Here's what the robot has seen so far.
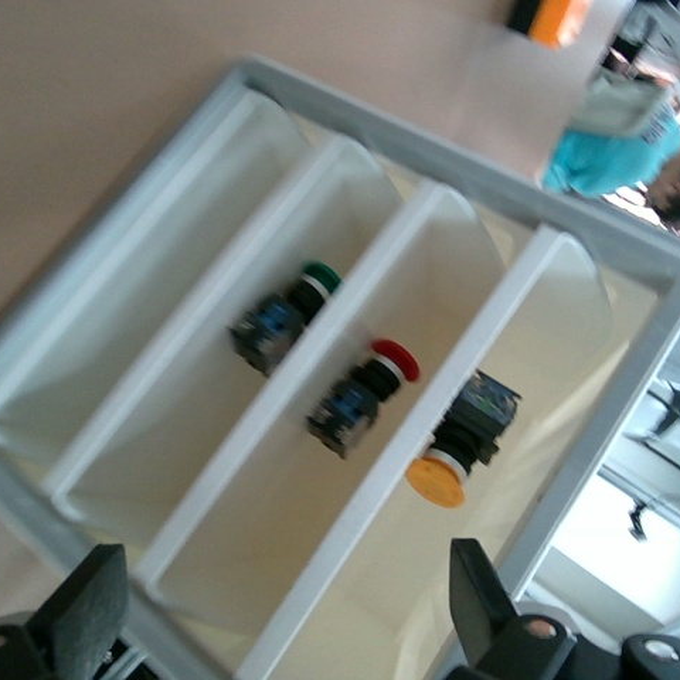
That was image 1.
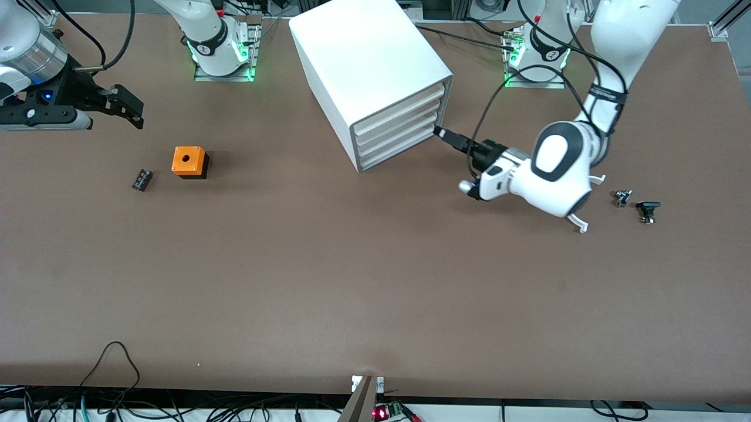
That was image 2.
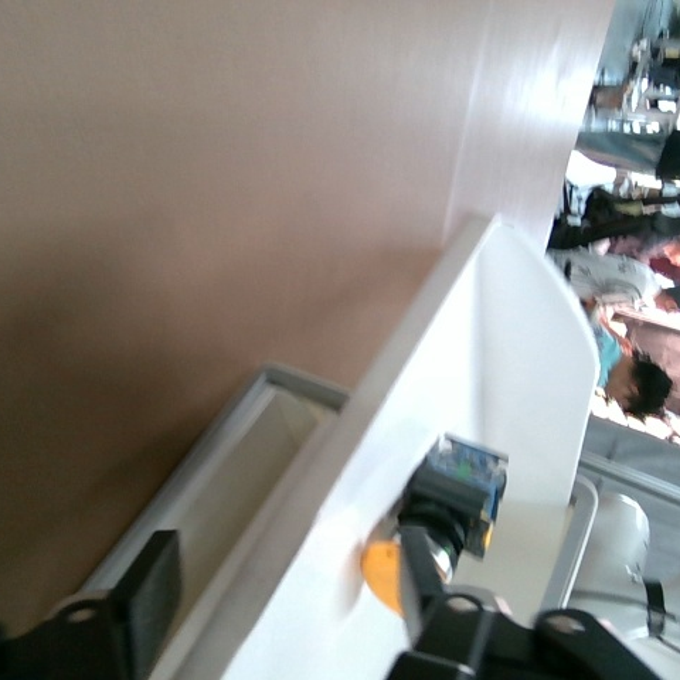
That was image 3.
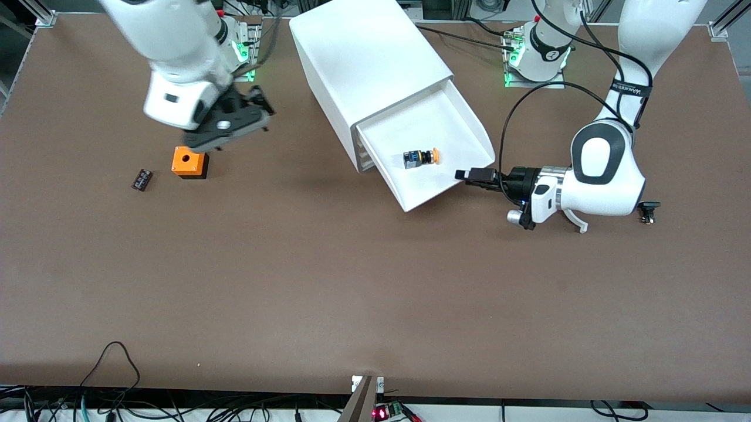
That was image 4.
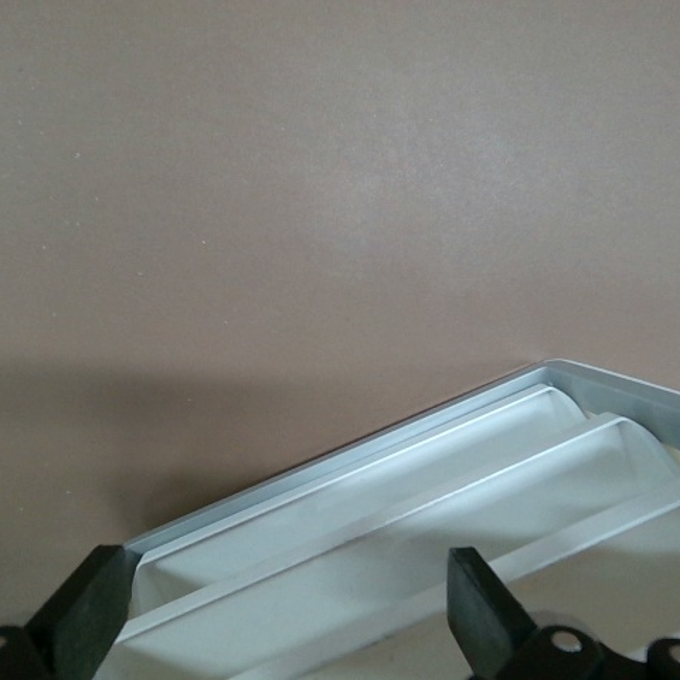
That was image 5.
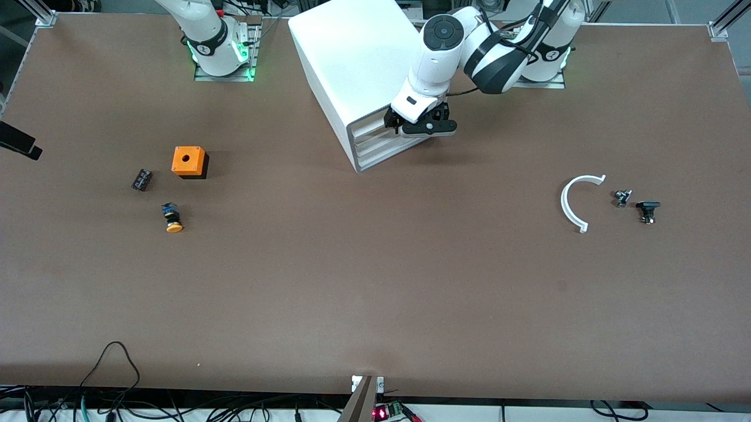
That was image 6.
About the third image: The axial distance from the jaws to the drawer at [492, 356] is 134 mm.
